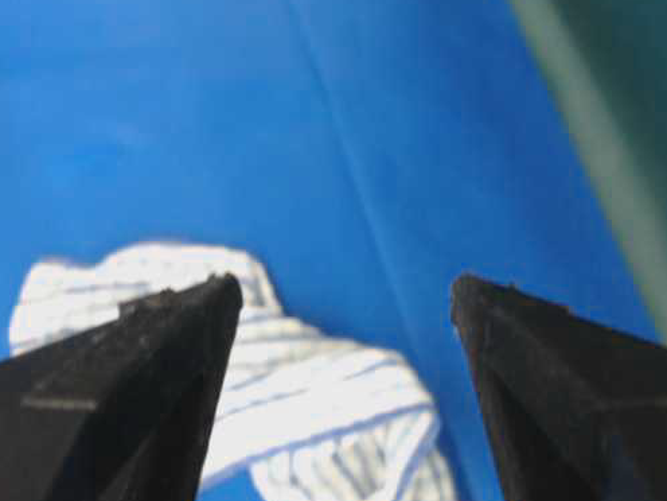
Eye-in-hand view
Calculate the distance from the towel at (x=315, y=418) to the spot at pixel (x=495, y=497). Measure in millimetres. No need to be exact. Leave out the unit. 115
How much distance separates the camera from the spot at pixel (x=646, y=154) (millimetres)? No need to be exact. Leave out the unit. 557
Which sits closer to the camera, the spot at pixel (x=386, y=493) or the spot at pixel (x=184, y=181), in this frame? spot at pixel (x=386, y=493)
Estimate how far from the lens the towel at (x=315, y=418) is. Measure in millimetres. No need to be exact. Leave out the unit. 461
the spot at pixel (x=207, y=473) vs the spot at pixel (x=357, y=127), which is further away spot at pixel (x=357, y=127)
